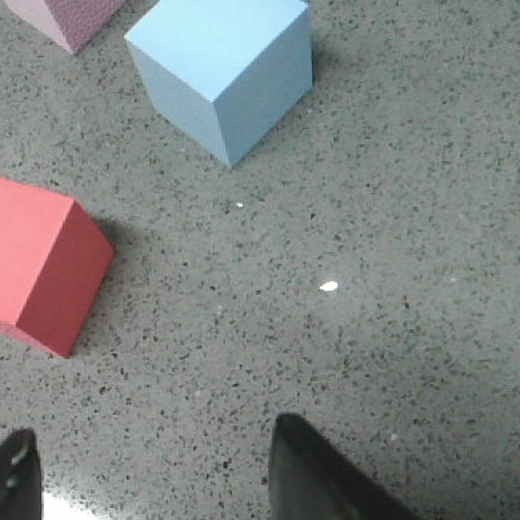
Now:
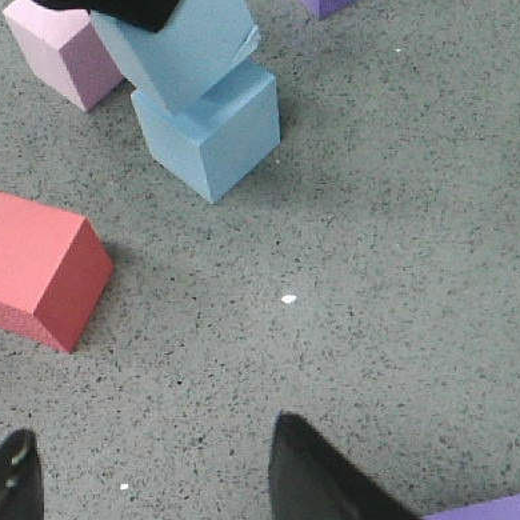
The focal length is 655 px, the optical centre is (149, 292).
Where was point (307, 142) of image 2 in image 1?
[346, 84]
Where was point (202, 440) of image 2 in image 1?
[227, 465]
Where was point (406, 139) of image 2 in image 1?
[471, 77]
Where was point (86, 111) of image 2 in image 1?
[73, 53]
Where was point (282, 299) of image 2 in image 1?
[320, 287]
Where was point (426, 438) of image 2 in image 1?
[503, 463]
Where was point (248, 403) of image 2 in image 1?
hidden
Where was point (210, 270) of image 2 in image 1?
[230, 252]
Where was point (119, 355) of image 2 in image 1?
[124, 360]
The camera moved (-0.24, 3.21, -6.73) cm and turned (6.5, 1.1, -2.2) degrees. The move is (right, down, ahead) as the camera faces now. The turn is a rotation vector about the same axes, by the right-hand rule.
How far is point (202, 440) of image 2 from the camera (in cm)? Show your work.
Match in image 1: (227, 465)
Lens distortion: small
With the camera's turn undone = (227, 465) rotated by (-6.5, -1.1, 2.2) degrees = (209, 550)
Shift in y = 550 - 440 = 110 px
Pixels from centre = 550 - 292 = 258 px
Depth = (focal length * move down - pixels from centre * move ahead) / shift = (655 * 3.21 - 258 * (-6.73)) / 110 = (2102.55 - (-1736.34)) / 110 = 3838.89 / 110 = 34.9 cm
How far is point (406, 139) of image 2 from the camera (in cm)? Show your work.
Match in image 1: (471, 77)
Lens distortion: small
With the camera's turn undone = (471, 77) rotated by (-6.5, -1.1, 2.2) degrees = (453, 170)
Shift in x = 453 - 406 = 47 px
Pixels from centre = 453 - 149 = 304 px
Depth = (focal length * move right - pixels from centre * move ahead) / shift = (655 * (-0.24) - 304 * (-6.73)) / 47 = (-157.2 - (-2045.92)) / 47 = 1888.72 / 47 = 40.2 cm
